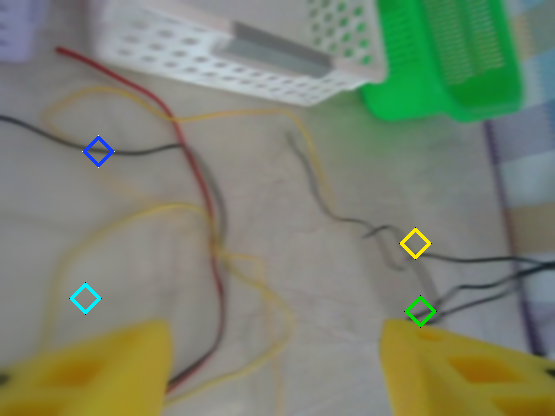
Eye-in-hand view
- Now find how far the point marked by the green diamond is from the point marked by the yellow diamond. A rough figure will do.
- 8 cm
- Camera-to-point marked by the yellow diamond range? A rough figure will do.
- 40 cm
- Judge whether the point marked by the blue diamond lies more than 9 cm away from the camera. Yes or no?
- yes
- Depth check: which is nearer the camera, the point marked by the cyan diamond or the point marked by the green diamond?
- the point marked by the cyan diamond
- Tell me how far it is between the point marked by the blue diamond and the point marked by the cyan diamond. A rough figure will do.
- 9 cm
